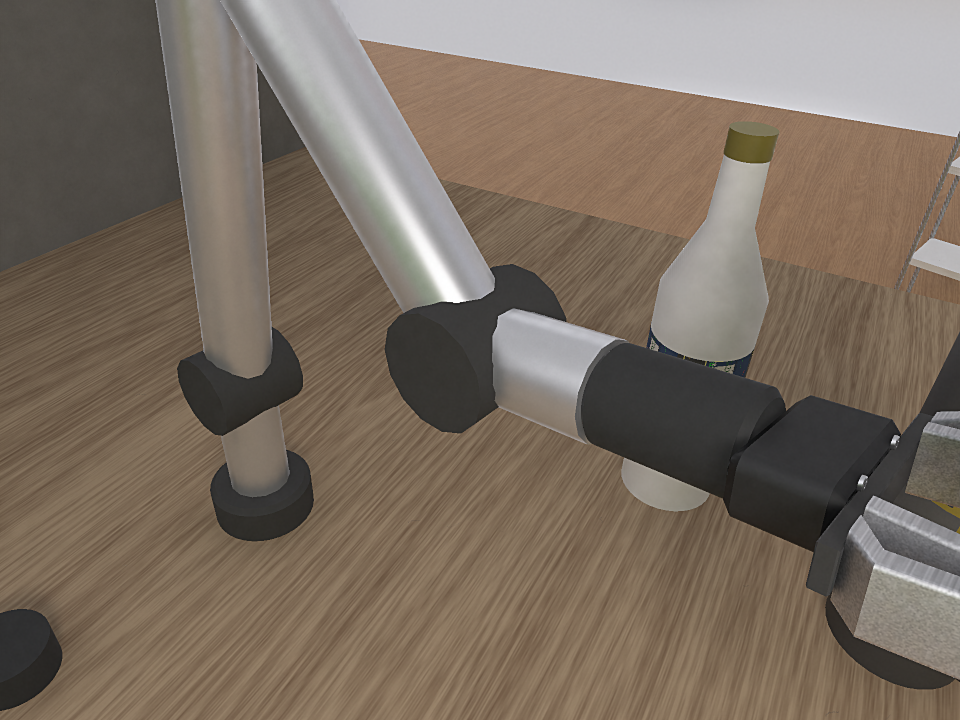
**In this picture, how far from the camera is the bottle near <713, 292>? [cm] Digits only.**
47.9

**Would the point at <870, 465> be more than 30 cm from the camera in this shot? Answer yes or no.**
No.

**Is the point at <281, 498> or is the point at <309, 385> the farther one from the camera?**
point at <309, 385>

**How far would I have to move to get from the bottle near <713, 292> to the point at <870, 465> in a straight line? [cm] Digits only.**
27.5

